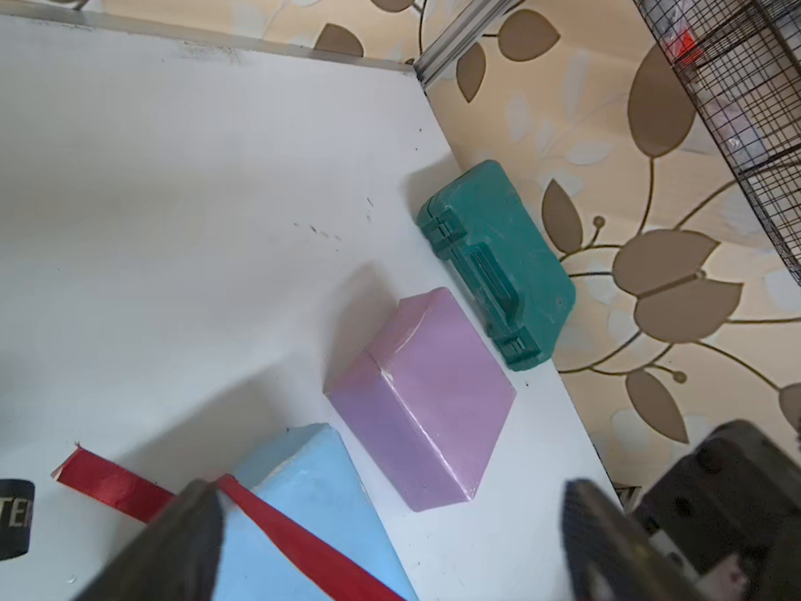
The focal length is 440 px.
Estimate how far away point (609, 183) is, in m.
0.642
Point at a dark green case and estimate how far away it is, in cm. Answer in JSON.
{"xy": [476, 224], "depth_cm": 56.6}
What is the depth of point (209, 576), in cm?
8.8
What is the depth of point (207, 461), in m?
0.317
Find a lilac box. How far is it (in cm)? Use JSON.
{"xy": [423, 394], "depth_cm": 36.9}
